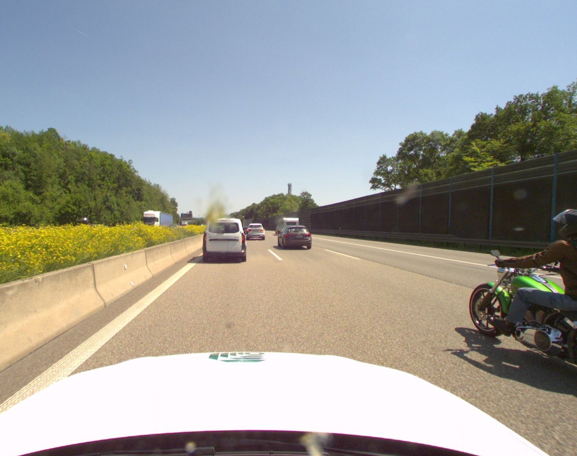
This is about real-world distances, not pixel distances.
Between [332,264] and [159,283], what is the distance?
6885 millimetres

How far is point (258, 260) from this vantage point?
47.5 feet

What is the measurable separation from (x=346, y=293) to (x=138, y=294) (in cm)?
451

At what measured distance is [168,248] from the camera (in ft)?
40.2

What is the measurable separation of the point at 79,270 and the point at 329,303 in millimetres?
4518

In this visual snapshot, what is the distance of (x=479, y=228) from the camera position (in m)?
24.0

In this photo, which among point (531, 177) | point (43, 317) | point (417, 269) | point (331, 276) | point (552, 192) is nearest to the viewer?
point (43, 317)

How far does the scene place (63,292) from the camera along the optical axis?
4697 millimetres

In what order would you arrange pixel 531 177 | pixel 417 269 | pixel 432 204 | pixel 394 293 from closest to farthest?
pixel 394 293 → pixel 417 269 → pixel 531 177 → pixel 432 204

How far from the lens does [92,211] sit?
59534mm

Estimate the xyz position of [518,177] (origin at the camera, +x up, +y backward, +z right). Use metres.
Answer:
(2.77, -21.13, 12.32)

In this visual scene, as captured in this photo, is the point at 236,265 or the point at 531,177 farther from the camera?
the point at 531,177

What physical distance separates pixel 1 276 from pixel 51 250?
1.77 metres

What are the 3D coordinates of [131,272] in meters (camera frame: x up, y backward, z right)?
(-1.09, -7.88, -3.88)

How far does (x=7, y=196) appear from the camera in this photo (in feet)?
106

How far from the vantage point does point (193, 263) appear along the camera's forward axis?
13.1 metres

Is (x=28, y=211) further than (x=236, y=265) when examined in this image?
Yes

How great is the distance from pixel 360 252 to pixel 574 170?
32.9 feet

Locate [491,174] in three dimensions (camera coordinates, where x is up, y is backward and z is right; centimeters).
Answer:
(325, -2313, 1204)

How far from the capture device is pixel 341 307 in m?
6.45

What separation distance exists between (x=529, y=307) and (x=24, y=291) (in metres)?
5.87

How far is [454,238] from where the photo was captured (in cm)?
2388

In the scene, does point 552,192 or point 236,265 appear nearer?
point 236,265
